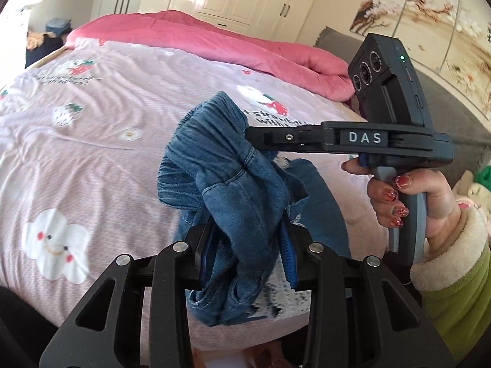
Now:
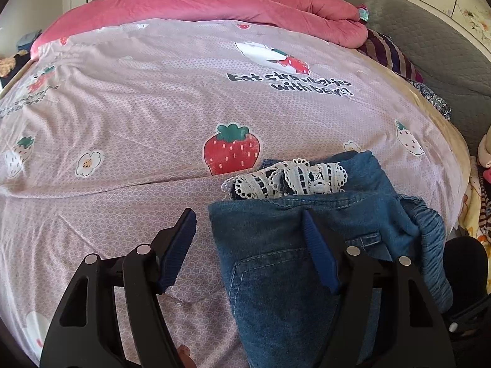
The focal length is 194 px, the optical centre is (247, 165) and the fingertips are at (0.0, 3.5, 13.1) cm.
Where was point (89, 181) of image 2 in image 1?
[131, 143]
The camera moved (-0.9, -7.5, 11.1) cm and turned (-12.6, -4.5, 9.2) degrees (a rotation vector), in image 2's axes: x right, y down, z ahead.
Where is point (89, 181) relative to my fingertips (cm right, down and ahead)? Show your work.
Same point in image 1: (131, 143)
Lens distortion: too large to triangulate
Depth by eye: about 13.7 cm
Right of the camera: about -14.8 cm
Down from the camera: about 1.6 cm
Offset = (right, down, depth) - fingertips = (-14.8, 1.6, 13.7) - (0.0, 3.5, 13.1) = (-14.8, -1.9, 0.6) cm
If I closed now, would that point be between the fingertips? no
